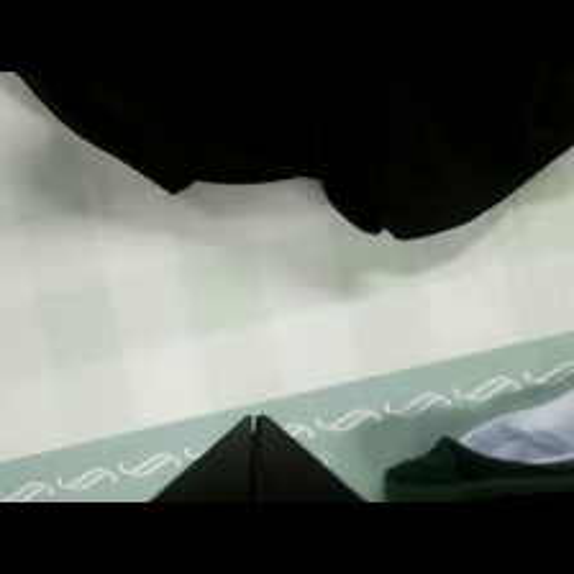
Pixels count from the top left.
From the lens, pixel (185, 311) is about 31.3 centimetres away.
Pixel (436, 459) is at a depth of 28.1 centimetres.
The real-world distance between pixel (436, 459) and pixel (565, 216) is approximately 14.0 centimetres.
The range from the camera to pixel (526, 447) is 28.7 centimetres.
